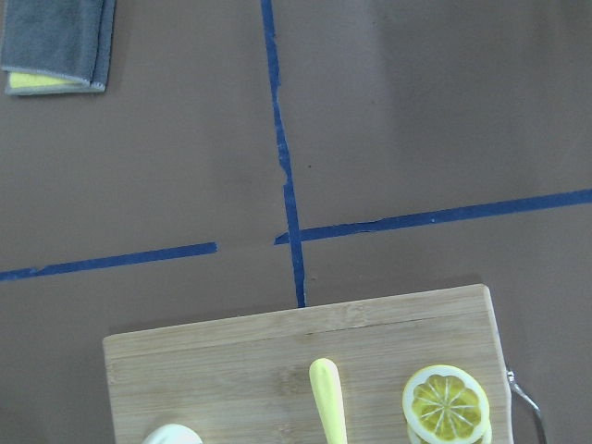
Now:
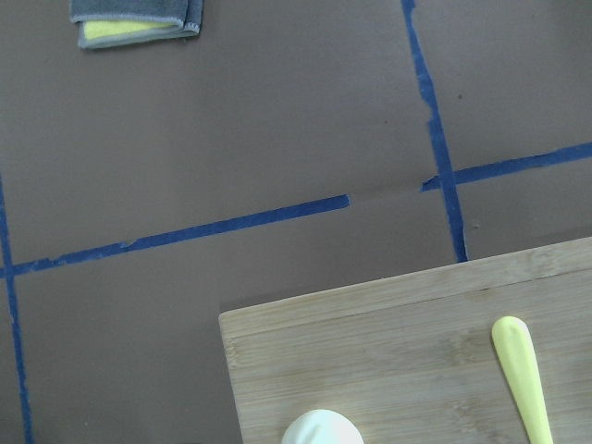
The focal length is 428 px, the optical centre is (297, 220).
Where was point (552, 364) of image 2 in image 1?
[356, 400]
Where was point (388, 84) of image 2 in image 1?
[253, 150]
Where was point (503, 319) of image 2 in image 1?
[318, 361]
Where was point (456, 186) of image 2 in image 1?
[301, 242]
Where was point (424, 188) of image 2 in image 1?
[276, 242]
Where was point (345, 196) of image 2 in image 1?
[214, 243]
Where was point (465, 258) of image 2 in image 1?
[303, 305]
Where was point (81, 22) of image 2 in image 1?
[8, 72]
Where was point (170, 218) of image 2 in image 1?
[73, 250]
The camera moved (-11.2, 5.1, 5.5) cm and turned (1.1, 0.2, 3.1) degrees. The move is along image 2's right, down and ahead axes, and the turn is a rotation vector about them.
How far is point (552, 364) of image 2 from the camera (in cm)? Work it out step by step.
In image 1: (356, 400)
Lens distortion: small
Without the rotation = (356, 400) rotated by (-1.1, -0.2, -3.1) degrees = (365, 406)
Parallax in x = 365 - 552 = -187 px
Pixels from centre = 365 - 297 = 68 px
Depth = (focal length · move right - pixels from centre · move ahead) / parallax = (428 · (-11.2) - 68 · 5.5) / (-187) = (-4793.6 - 374) / (-187) = -5167.6 / (-187) = 27.6 cm
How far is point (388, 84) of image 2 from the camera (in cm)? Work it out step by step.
In image 1: (253, 150)
Lens distortion: small
Without the rotation = (253, 150) rotated by (-1.1, -0.2, -3.1) degrees = (248, 161)
Parallax in x = 248 - 388 = -140 px
Pixels from centre = 248 - 297 = -49 px
Depth = (focal length · move right - pixels from centre · move ahead) / parallax = (428 · (-11.2) - (-49) · 5.5) / (-140) = (-4793.6 - (-269.5)) / (-140) = -4524.1 / (-140) = 32.3 cm
